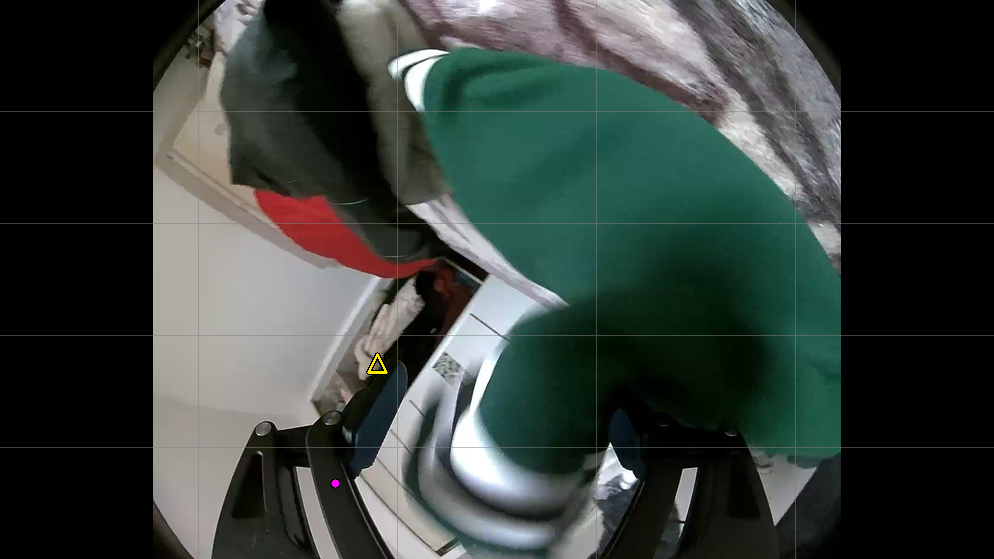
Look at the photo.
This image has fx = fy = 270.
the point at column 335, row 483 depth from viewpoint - 0.04m
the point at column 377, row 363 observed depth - 1.83m
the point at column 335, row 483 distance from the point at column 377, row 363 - 2.04m
